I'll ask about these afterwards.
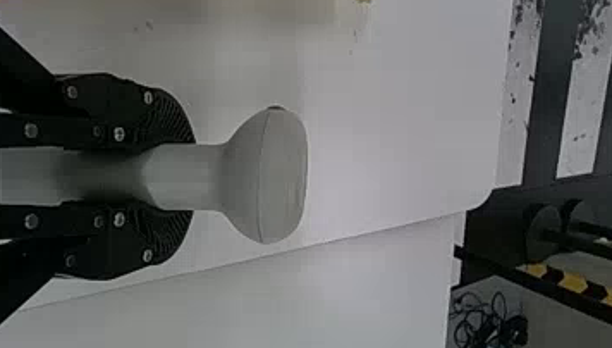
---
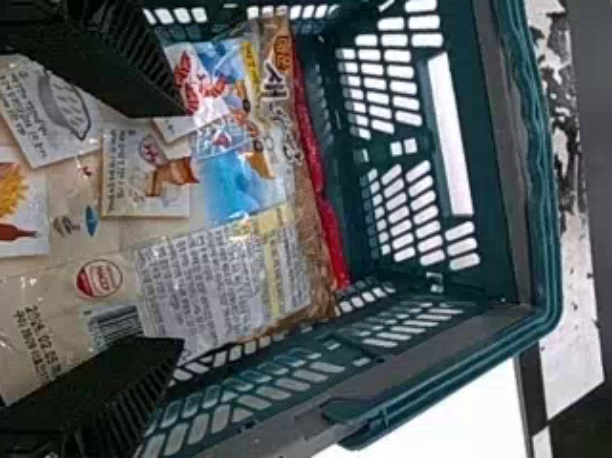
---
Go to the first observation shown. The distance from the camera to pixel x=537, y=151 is 1.84 meters.
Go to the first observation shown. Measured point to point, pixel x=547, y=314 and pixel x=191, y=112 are 2.26 meters apart.
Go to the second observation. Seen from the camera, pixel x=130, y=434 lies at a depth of 0.18 meters.
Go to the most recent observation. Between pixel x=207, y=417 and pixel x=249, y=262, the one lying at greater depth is pixel x=249, y=262.
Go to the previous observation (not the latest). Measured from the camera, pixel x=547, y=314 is 1.91 meters away.
